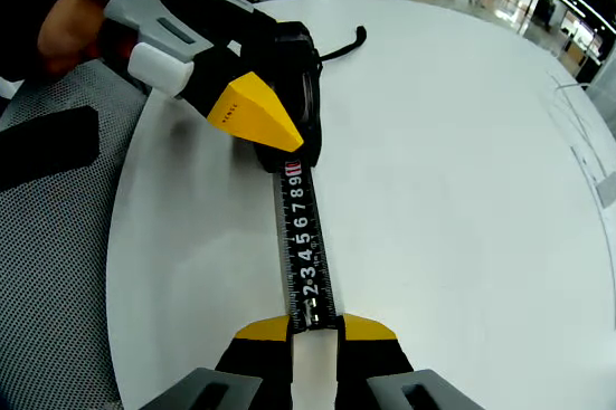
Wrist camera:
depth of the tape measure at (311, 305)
11.0 cm

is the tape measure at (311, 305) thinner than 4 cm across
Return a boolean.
true

